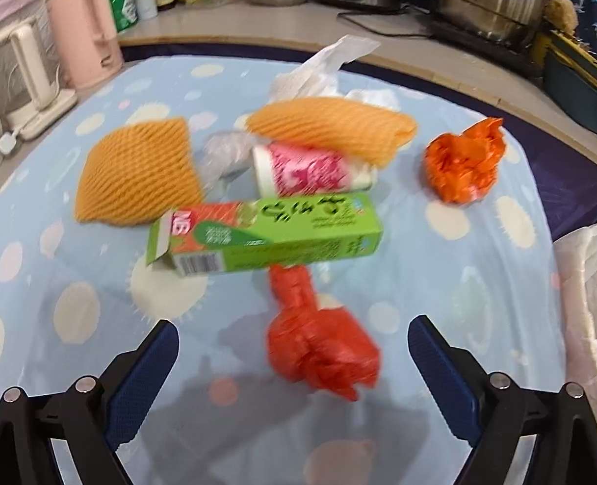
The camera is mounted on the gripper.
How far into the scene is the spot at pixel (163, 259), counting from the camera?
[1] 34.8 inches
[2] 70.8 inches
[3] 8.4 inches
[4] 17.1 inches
[3]
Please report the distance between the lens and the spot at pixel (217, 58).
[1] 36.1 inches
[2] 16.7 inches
[2]
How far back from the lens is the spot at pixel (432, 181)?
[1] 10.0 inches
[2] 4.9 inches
[1]
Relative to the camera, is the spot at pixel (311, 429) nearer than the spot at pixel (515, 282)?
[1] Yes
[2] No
[1]
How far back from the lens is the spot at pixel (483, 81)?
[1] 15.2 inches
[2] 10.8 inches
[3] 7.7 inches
[1]
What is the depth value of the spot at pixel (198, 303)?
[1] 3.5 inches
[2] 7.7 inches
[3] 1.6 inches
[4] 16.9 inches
[2]
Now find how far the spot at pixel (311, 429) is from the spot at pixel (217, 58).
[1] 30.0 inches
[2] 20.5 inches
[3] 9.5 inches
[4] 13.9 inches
[2]
